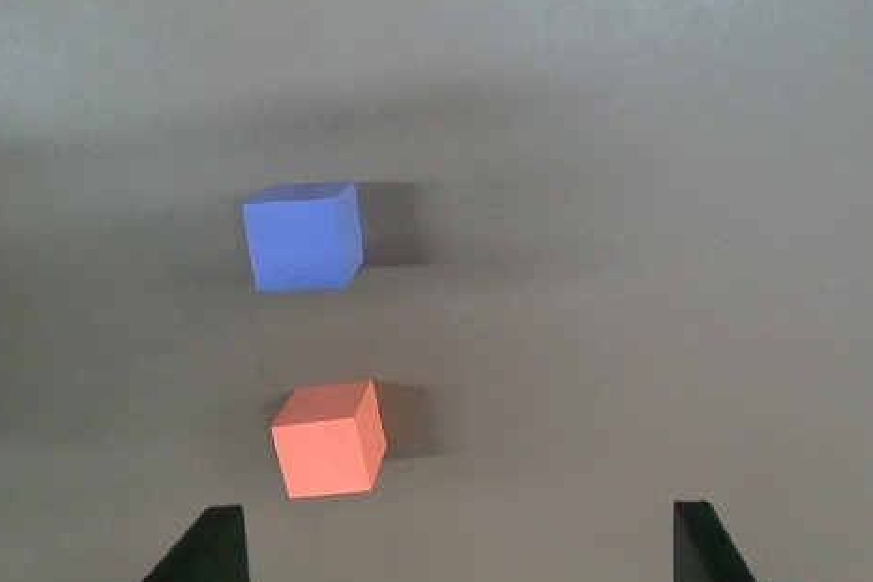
Relative to the blue block at (302, 225), is steering to the right a move away from or toward it? Return JSON.
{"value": "away from"}
Which side of the photo is the blue block at (302, 225) not on, left or right? Return JSON.
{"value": "right"}
